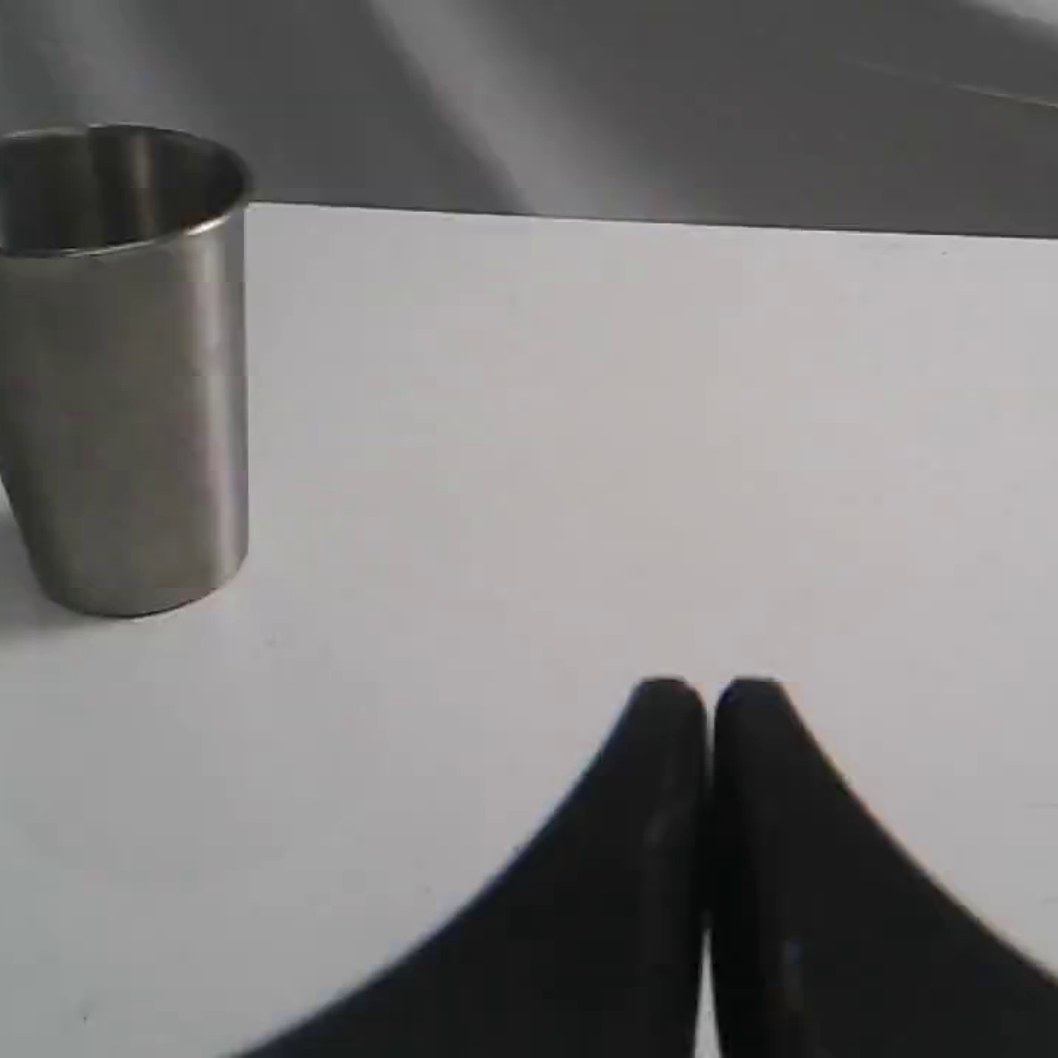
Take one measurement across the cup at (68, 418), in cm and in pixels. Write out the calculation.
Actual size ≈ 13.4 cm
Edges: (68, 128), (68, 606)
Size in pixels = 606 − 128 = 478 px
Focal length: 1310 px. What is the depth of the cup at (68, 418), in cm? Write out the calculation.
Depth = focal length × actual size ÷ size in pixels = 1310 × 13.4 ÷ 478 = 36.7 cm
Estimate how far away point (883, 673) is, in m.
0.398
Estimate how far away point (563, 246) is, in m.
0.639
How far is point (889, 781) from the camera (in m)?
0.361
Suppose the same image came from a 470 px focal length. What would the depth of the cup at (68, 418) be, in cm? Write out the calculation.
Depth = focal length × actual size ÷ size in pixels = 470 × 13.4 ÷ 478 = 13.2 cm
